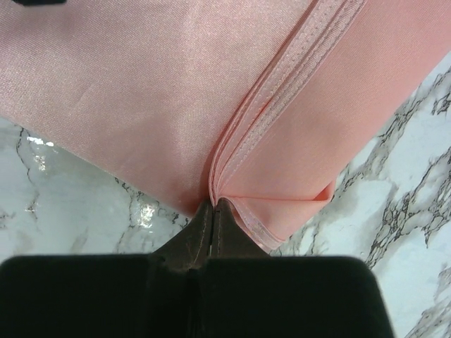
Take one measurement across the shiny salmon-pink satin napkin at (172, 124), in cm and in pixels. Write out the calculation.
Real span ≈ 17.6 cm
Endpoints: (20, 124), (382, 124)
Span in the image = 382 − 20 = 362 px
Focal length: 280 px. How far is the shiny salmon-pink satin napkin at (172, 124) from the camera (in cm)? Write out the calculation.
Depth = focal length × real span / span in the image = 280 × 17.6 / 362 = 13.6 cm
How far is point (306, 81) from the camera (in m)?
0.128
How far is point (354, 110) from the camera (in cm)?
13.7
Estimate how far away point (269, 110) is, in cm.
13.2
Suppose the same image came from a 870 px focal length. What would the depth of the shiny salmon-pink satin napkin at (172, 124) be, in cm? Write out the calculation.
Depth = focal length × real span / span in the image = 870 × 17.6 / 362 = 42.3 cm
